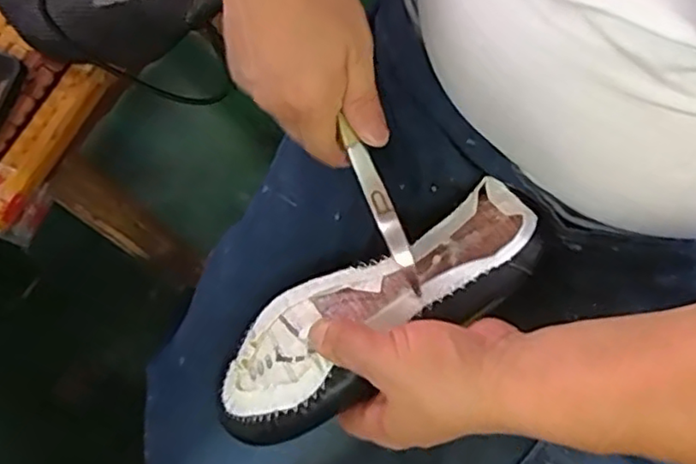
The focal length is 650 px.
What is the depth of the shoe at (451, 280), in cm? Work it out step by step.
Edges: (219, 407), (537, 224)
Actual span parallel to the image plane ≈ 22.3 cm
Span in pixels = √((537 − 219)² + (407 − 224)²) = 367 px
Depth = focal length × actual span / span in pixels = 650 × 22.3 / 367 = 39.5 cm
